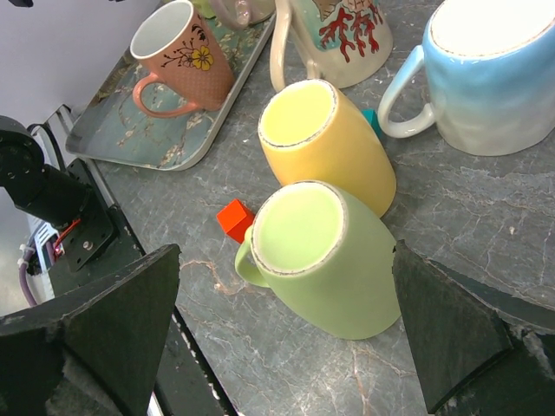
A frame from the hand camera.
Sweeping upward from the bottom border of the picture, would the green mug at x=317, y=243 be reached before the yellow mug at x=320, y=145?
yes

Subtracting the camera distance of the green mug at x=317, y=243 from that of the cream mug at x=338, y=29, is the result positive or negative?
positive

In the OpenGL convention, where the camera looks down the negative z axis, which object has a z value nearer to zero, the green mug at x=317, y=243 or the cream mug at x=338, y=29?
the green mug

